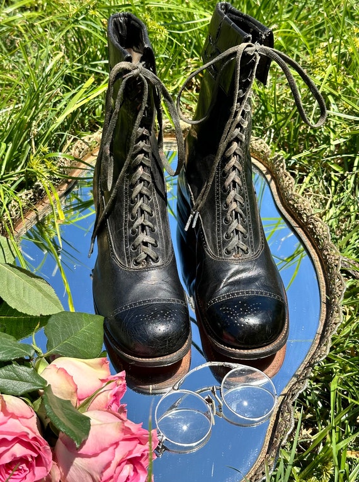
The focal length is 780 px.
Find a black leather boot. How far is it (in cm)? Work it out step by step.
Pixel: (230, 194)
Endpoints: (230, 5), (235, 358)
Apparent span = sqrt((235 - 230)**2 + (358 - 5)**2) = 353 px
Actual span ~ 33.1 cm
Distance = focal length * actual span / apparent span = 780 * 33.1 / 353 = 73.1 cm
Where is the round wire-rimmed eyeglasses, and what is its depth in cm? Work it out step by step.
Pixel: (202, 408)
Endpoints: (158, 430), (271, 382)
Apparent span = sqrt((271 - 158)**2 + (430 - 382)**2) = 123 px
Actual span ~ 10.8 cm
Distance = focal length * actual span / apparent span = 780 * 10.8 / 123 = 68.5 cm
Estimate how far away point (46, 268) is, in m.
0.79
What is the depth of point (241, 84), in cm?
70.7
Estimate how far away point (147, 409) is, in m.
0.68
